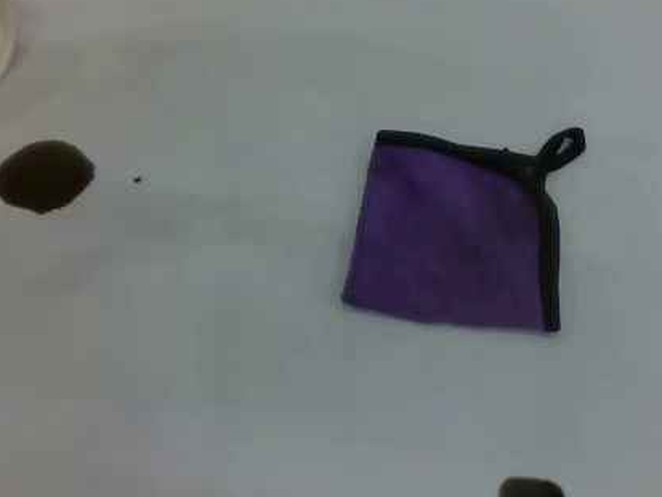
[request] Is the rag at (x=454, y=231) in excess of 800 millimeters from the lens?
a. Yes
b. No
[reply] b
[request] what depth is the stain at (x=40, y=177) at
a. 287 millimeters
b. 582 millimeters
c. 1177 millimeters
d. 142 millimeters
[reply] b
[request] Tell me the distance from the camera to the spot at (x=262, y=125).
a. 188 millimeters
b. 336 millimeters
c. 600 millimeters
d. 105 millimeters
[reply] c
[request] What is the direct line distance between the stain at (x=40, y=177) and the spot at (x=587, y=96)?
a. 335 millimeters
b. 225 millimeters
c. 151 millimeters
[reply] a
